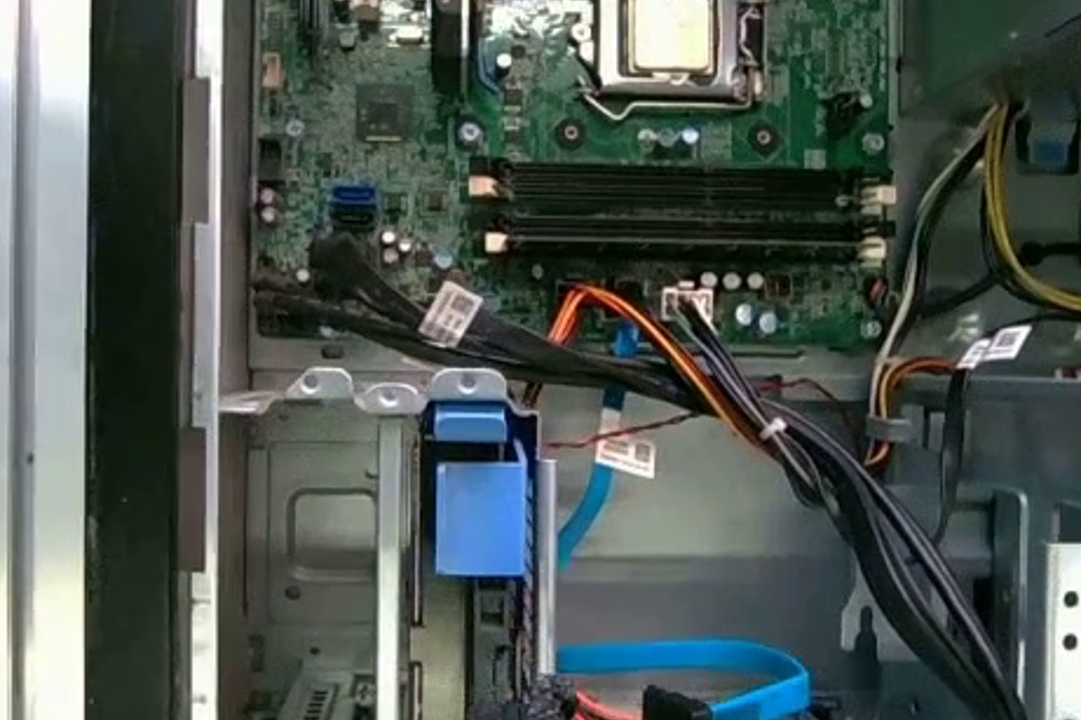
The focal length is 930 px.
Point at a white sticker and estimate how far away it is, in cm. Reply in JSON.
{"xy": [456, 306], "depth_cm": 28.2}
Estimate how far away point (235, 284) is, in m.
0.328
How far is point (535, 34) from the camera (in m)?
0.354
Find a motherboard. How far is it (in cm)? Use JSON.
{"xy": [575, 38], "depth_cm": 35.3}
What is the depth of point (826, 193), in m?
0.350
